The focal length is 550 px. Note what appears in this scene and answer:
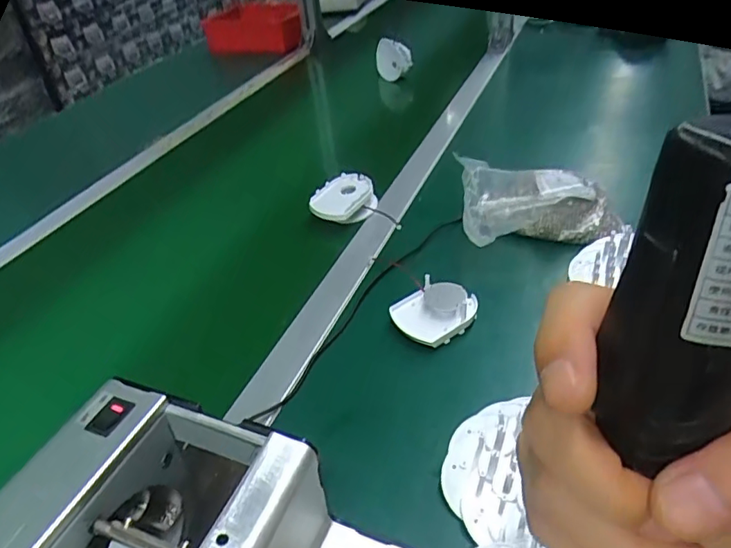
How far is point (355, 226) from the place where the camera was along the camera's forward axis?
0.73 meters

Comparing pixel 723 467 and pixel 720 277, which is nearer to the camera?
pixel 720 277

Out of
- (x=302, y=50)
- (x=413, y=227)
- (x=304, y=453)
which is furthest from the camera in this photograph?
(x=302, y=50)

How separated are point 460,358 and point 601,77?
0.57 meters

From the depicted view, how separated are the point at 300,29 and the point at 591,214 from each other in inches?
36.50

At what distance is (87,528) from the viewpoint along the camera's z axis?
0.24 metres

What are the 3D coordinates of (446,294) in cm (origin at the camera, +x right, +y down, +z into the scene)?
(7.8, 1.9, 52.8)

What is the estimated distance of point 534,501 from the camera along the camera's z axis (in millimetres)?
185

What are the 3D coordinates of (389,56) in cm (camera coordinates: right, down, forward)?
(4.6, -42.2, 107.3)

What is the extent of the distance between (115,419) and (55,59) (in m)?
2.49

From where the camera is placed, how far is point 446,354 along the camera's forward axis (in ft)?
1.62

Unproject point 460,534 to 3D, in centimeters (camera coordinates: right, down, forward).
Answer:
(6.3, 17.2, 36.5)

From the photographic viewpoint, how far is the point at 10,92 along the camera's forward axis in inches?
80.84

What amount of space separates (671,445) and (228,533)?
166mm

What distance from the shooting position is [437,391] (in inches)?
17.62

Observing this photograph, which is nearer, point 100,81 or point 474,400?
point 474,400

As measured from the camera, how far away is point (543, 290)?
586mm

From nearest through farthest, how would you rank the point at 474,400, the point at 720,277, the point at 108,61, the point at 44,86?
the point at 720,277
the point at 474,400
the point at 44,86
the point at 108,61

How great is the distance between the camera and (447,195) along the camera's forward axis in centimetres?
73.3

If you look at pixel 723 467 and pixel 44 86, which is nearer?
pixel 723 467

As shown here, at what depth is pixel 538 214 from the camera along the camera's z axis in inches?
24.25

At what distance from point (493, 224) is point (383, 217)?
14.2 centimetres
